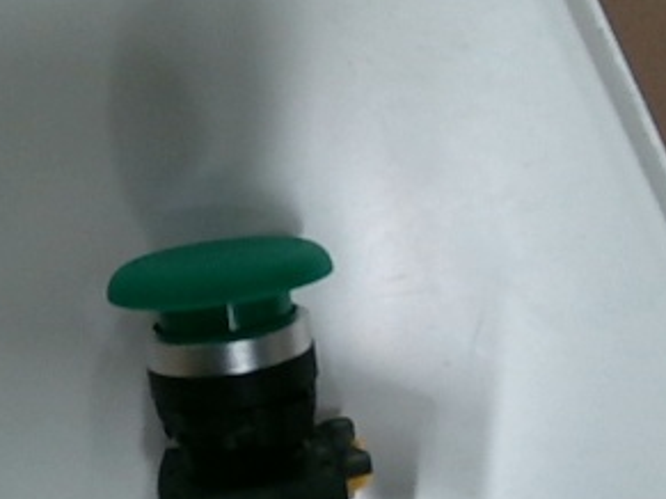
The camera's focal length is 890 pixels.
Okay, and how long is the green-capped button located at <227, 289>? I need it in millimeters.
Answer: around 36 millimeters
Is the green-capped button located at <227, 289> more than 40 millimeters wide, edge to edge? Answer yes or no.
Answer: no
